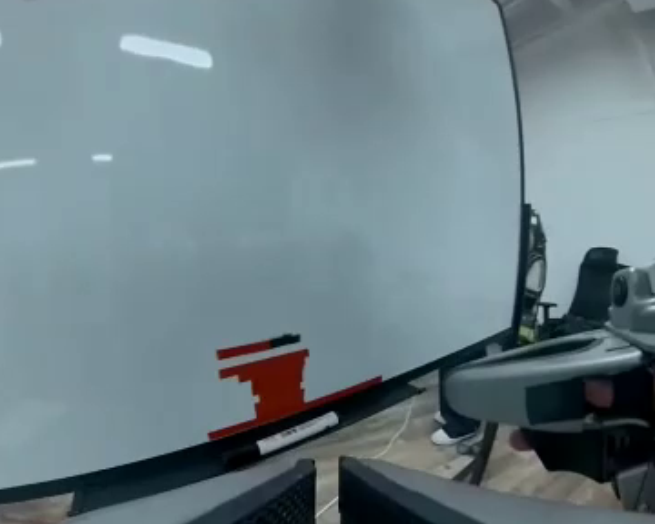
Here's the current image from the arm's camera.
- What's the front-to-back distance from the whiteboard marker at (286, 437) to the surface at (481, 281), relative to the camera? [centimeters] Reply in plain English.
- About 24.8 cm further away.
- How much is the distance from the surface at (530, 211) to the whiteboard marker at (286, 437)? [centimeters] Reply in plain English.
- That's roughly 73.1 cm.
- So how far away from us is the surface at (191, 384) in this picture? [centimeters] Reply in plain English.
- The depth is 23.4 cm.
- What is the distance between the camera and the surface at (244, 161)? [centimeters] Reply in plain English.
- The surface at (244, 161) sits about 25.9 cm away.
